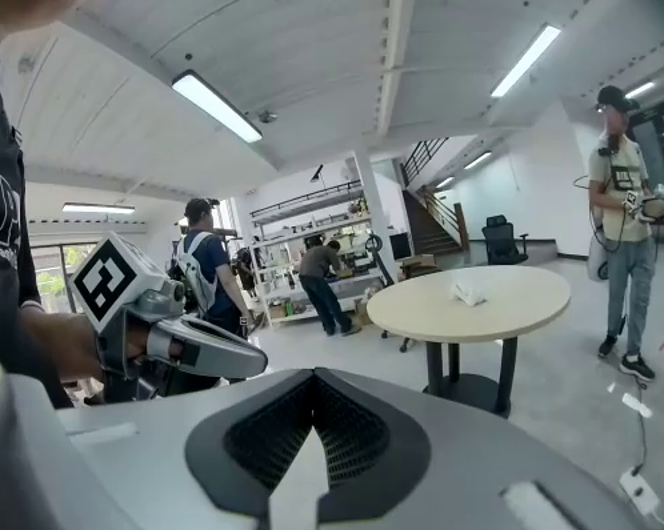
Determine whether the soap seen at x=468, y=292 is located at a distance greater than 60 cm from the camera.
yes
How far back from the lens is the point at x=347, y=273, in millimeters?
It's about 3145 mm away.
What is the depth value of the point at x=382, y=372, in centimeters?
Depth: 160.7 cm.
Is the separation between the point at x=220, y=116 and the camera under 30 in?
no
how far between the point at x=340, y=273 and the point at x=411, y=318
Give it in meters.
About 2.392 m apart.
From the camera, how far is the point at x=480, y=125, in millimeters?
Roughly 3020 mm.
